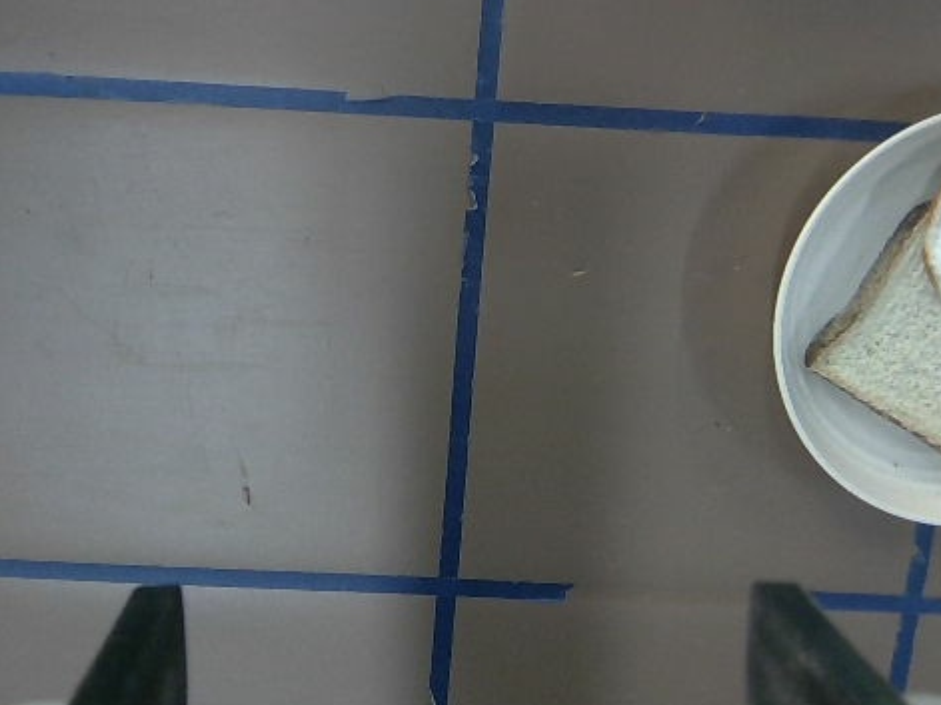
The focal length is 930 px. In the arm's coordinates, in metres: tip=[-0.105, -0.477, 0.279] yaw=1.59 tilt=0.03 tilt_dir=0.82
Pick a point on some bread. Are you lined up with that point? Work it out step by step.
Bread: at (938, 372)
Going straight down, the gripper lands at: (402, 313)
Offset right in the picture ~ 0.250 m
Offset up in the picture ~ -0.031 m
Picture right, in the arm's axes = (cos(yaw), sin(yaw)) = (cos(1.59), sin(1.59)) = (-0.019, 1.000)
Picture up, in the arm's axes = (-sin(yaw), cos(yaw)) = (-1.000, -0.019)
Move = offset right * picture right + offset up * picture up = 0.250 * (-0.019, 1.000) + (-0.031) * (-1.000, -0.019) = (0.026, 0.251) m
New position = tip + move = (-0.105, -0.477) + (0.026, 0.251) = (-0.079, -0.226) m
Distance to move = sqrt(0.026**2 + 0.251**2) = 0.252 m
Lined up (within 0.02 m)? 0.252 >= 0.02, so no
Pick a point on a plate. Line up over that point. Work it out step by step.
Plate: at (872, 456)
Going straight down, the gripper lands at: (402, 313)
Offset right in the picture ~ 0.229 m
Offset up in the picture ~ -0.075 m
Picture right, in the arm's axes = (cos(yaw), sin(yaw)) = (cos(1.59), sin(1.59)) = (-0.019, 1.000)
Picture up, in the arm's axes = (-sin(yaw), cos(yaw)) = (-1.000, -0.019)
Move = offset right * picture right + offset up * picture up = 0.229 * (-0.019, 1.000) + (-0.075) * (-1.000, -0.019) = (0.071, 0.230) m
New position = tip + move = (-0.105, -0.477) + (0.071, 0.230) = (-0.034, -0.247) m
Distance to move = sqrt(0.071**2 + 0.230**2) = 0.241 m
Lined up before moving (within 0.02 m)? 0.241 >= 0.02, so no
